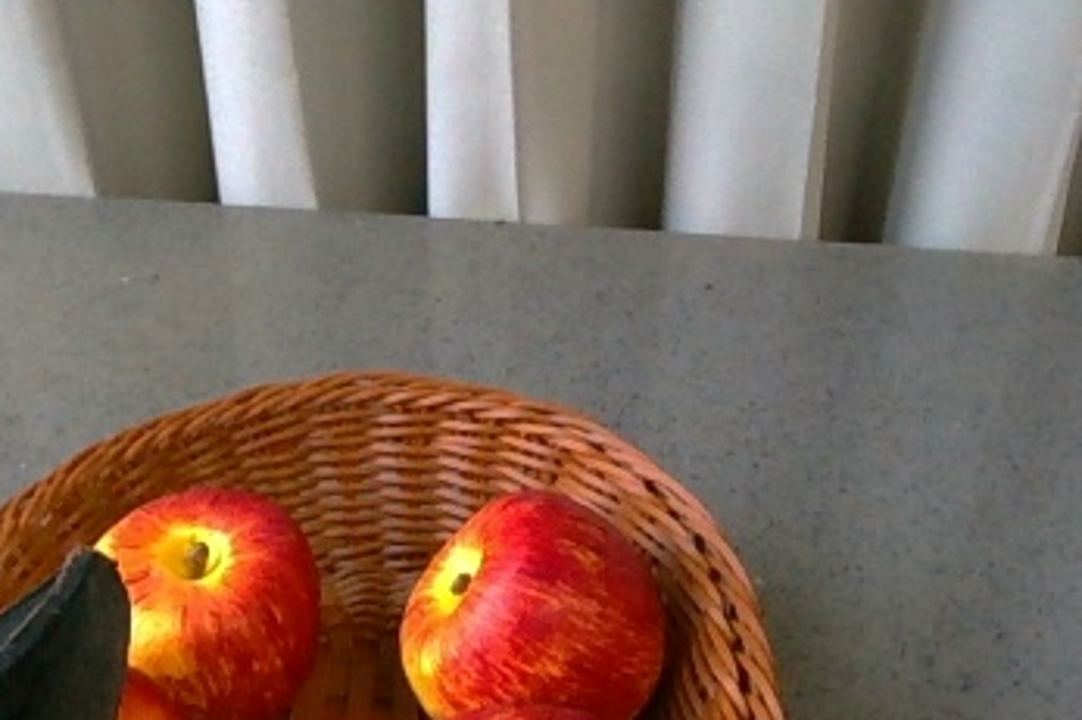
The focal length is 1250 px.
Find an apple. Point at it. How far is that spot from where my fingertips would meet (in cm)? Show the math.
Where the fingertips would meet: pixel (614, 595), depth ≈ 10.2 cm
Apple: pixel (531, 606), depth ≈ 32.6 cm
Ahead = object depth - fingertip depth = 32.6 - 10.2 = 22.4 cm
Right of the fingertips ≈ -0.2 cm
Down from the fingertips ≈ 5.0 cm
Straight-line distance = √(ahead² + right² + down²) = √(22.4² + (-0.2)² + 5.0²) = 23.0 cm
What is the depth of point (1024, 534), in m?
0.482
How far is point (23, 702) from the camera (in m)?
0.081
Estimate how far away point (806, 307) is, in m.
0.631
